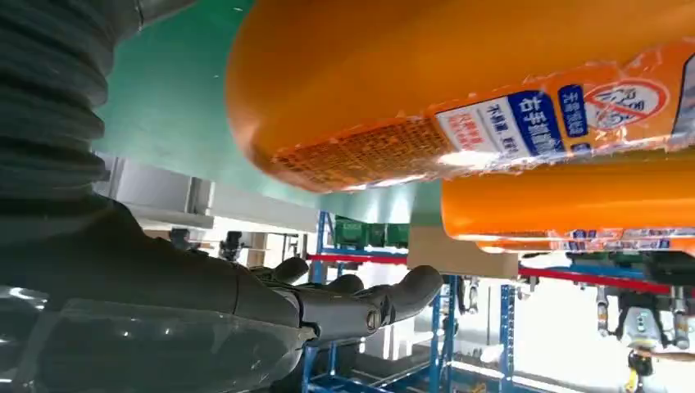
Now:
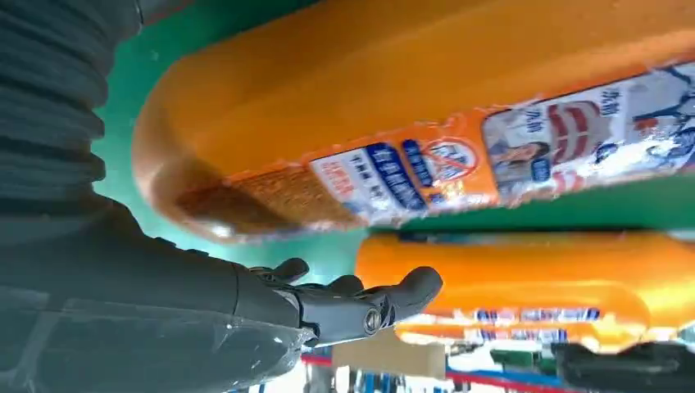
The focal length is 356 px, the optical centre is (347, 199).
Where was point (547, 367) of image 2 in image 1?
[624, 260]
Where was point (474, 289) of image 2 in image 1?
[574, 212]
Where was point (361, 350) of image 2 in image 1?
[435, 256]
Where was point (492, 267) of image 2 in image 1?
[596, 188]
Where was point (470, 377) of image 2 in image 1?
[540, 273]
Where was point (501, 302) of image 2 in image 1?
[604, 224]
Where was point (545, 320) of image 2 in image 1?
[652, 236]
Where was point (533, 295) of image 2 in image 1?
[645, 217]
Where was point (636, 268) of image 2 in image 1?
out of view
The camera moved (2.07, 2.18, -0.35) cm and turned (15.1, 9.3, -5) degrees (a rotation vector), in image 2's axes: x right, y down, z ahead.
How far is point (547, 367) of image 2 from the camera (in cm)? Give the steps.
Same point in image 1: (624, 260)
Lens distortion: small
Without the rotation = (624, 260) rotated by (-15.1, -9.3, 5) degrees = (550, 373)
Parallax in y = 373 - 367 = 6 px, too small to triangulate
Depth ~ 197.7 cm
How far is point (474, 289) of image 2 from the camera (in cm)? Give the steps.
Same point in image 1: (574, 212)
Lens distortion: small
Without the rotation = (574, 212) rotated by (-15.1, -9.3, 5) degrees = (503, 321)
Parallax in y = 321 - 289 = 32 px
Pixels from centre = 321 - 199 = 122 px
Depth = (focal length * move down - pixels from centre * move ahead) / parallax = (356 * 2.18 - 122 * (-0.35)) / 32 = (776.08 - (-42.7)) / 32 = 818.78 / 32 = 25.6 cm
